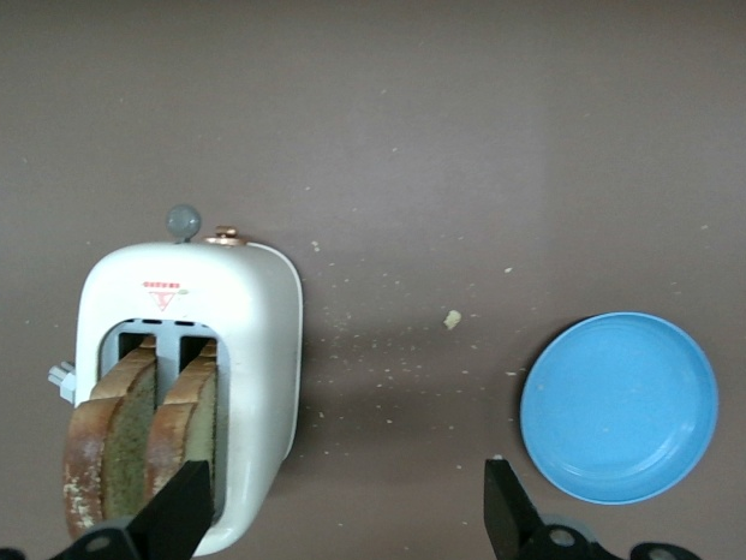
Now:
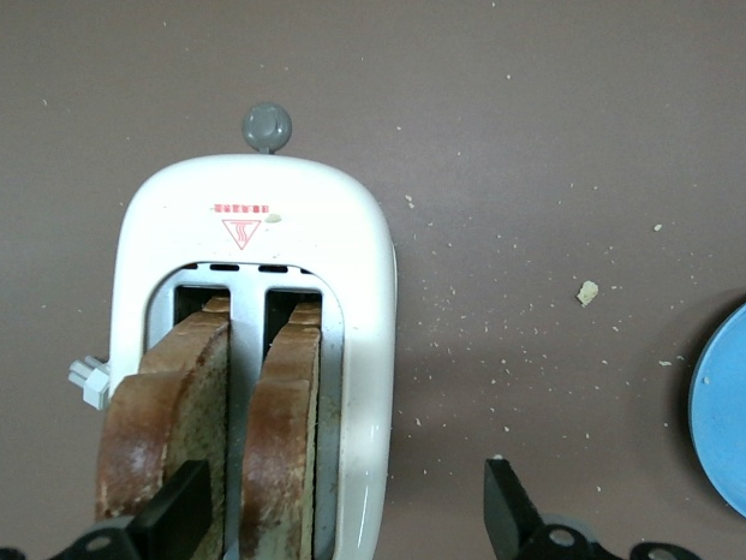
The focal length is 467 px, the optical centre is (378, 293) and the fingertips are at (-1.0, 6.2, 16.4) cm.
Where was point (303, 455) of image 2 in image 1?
[181, 449]
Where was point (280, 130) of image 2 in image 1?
[192, 224]
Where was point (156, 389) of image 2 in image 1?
[98, 411]
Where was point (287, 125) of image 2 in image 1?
[198, 220]
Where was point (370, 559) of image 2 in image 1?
[253, 510]
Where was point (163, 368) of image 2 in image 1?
[105, 395]
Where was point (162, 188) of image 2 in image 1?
[109, 269]
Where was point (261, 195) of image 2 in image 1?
[175, 276]
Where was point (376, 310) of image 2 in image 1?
[252, 352]
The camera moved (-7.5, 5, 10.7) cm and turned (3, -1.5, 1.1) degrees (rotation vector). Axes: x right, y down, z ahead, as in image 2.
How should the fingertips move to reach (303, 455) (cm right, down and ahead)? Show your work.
Same point in image 1: (181, 449)
Lens distortion: small
Without the rotation = (181, 449) rotated by (-3, 1.5, -1.1) degrees = (195, 479)
Parallax in x = 195 − 303 = -108 px
Pixels from centre = 195 − 378 = -183 px
Depth = (focal length × move right − pixels from centre × move ahead) ÷ parallax = (467 × (-7.5) − (-183) × 10.7) ÷ (-108) = (-3502.5 − (-1958.1)) ÷ (-108) = -1544.4 ÷ (-108) = 14.3 cm
Right of the camera = (x − centre x) × depth ÷ focal length = (303 − 378) × 14.3 ÷ 467 = -2.3 cm
Down from the camera = (y − centre y) × depth ÷ focal length = (455 − 293) × 14.3 ÷ 467 = 5.0 cm
Offset = (right, down, depth) − fingertips = (-2.3, 5.0, 14.3) − (-1.0, 6.2, 16.4) = (-1.3, -1.2, -2.1) cm
Is that point where the fingertips would close? maybe
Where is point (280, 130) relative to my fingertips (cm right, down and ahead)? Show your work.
Same point in image 1: (192, 224)
Lens distortion: small
Without the rotation = (192, 224) rotated by (-3, 1.5, -1.1) degrees = (206, 253)
Parallax in y = 253 − 130 = 123 px
Pixels from centre = 253 − 293 = -40 px
Depth = (focal length × move down − pixels from centre × move ahead) ÷ parallax = (467 × 5 − (-40) × 10.7) ÷ 123 = (2335 − (-428)) ÷ 123 = 2763 ÷ 123 = 22.5 cm
Right of the camera = (x − centre x) × depth ÷ focal length = (280 − 378) × 22.5 ÷ 467 = -4.7 cm
Down from the camera = (y − centre y) × depth ÷ focal length = (130 − 293) × 22.5 ÷ 467 = -7.9 cm
Offset = (right, down, depth) − fingertips = (-4.7, -7.9, 22.5) − (-1.0, 6.2, 16.4) = (-3.7, -14.1, 6.1) cm
Is that point where the fingertips would close? no
